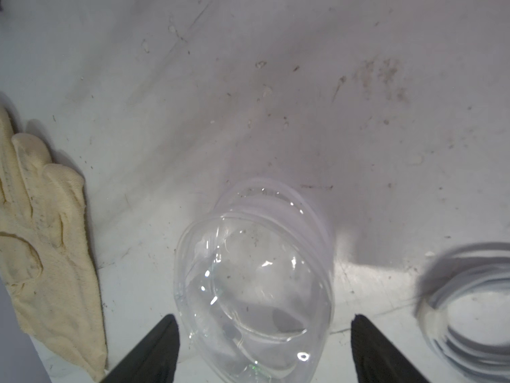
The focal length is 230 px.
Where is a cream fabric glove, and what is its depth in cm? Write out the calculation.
Position in the image: (30, 224)
Edge pixels: (0, 105), (92, 379)
Size in the image = √((92 - 0)² + (379 - 105)²) = 289 px
True size ≈ 26.5 cm
Depth = focal length × true size / size in the image = 230 × 26.5 / 289 = 21.1 cm
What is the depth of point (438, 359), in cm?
11.6
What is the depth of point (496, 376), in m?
0.108
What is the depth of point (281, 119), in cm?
10.6
